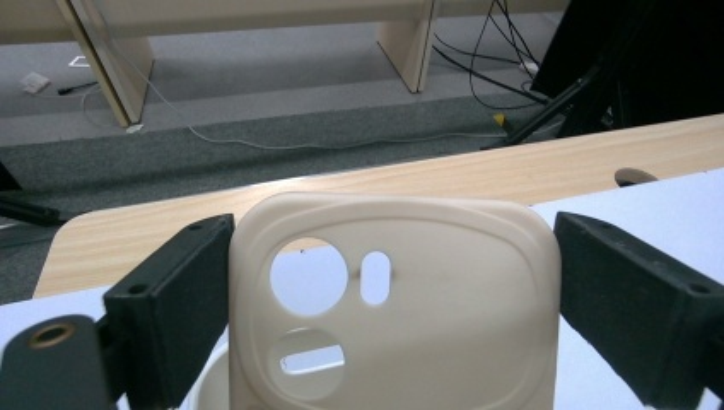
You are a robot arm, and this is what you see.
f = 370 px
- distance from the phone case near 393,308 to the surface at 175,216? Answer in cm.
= 31.2
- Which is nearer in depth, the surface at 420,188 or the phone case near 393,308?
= phone case near 393,308
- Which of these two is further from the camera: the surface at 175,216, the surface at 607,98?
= surface at 607,98
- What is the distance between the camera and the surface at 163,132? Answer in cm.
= 142.3
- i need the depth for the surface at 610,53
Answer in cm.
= 115.4
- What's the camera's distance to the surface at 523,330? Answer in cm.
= 8.9
